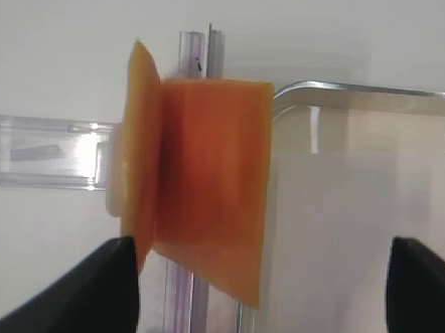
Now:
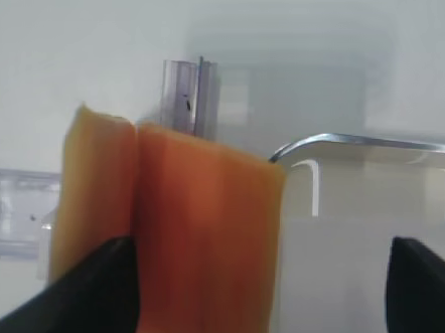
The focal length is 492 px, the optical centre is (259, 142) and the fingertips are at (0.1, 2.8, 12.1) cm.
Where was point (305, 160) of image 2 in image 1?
[295, 105]
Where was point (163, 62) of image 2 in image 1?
[179, 33]
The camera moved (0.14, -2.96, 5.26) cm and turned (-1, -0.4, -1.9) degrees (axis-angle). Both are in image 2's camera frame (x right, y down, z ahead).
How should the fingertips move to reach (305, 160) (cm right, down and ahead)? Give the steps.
Same point in image 1: (295, 105)
Lens distortion: small
Without the rotation = (295, 105) rotated by (1, 0.4, 1.9) degrees = (300, 98)
Parallax in y = 98 - 160 = -62 px
Pixels from centre = 98 - 142 = -44 px
Depth = (focal length * move down - pixels from centre * move ahead) / parallax = (492 * (-2.96) - (-44) * 5.26) / (-62) = (-1456.32 - (-231.44)) / (-62) = -1224.88 / (-62) = 19.8 cm
Right of the camera = (x - centre x) * depth / focal length = (305 - 259) * 19.8 / 492 = 1.9 cm
Down from the camera = (y - centre y) * depth / focal length = (160 - 142) * 19.8 / 492 = 0.7 cm
Offset = (right, down, depth) - fingertips = (1.9, 0.7, 19.8) - (0.1, 2.8, 12.1) = (1.8, -2.1, 7.7) cm
Would the fingertips close on that exact spot? no
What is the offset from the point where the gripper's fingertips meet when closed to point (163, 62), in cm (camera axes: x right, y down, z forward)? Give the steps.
Same point in image 1: (179, 33)
Lens distortion: small
Without the rotation = (179, 33) rotated by (1, 0.4, 1.9) degrees = (186, 22)
Parallax in y = 22 - 62 = -40 px
Pixels from centre = 22 - 142 = -120 px
Depth = (focal length * move down - pixels from centre * move ahead) / parallax = (492 * (-2.96) - (-120) * 5.26) / (-40) = (-1456.32 - (-631.2)) / (-40) = -825.12 / (-40) = 20.6 cm
Right of the camera = (x - centre x) * depth / focal length = (163 - 259) * 20.6 / 492 = -4.0 cm
Down from the camera = (y - centre y) * depth / focal length = (62 - 142) * 20.6 / 492 = -3.3 cm
Offset = (right, down, depth) - fingertips = (-4.0, -3.3, 20.6) - (0.1, 2.8, 12.1) = (-4.1, -6.1, 8.5) cm
Would the fingertips close on that exact spot? no
